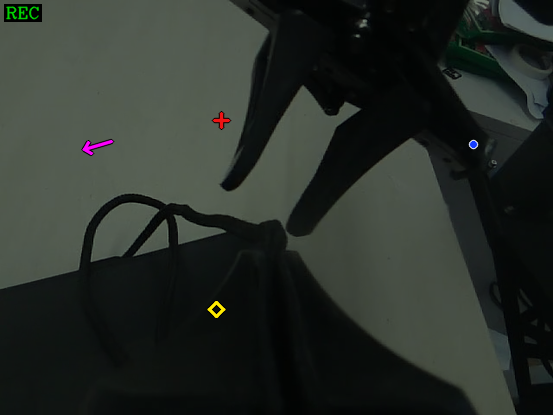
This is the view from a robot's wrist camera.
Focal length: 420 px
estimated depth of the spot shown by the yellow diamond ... 83 mm
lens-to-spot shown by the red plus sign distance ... 524 mm
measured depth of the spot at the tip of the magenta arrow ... 449 mm
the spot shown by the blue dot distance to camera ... 170 mm
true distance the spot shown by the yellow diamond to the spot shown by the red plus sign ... 457 mm
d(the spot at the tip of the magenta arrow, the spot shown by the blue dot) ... 395 mm
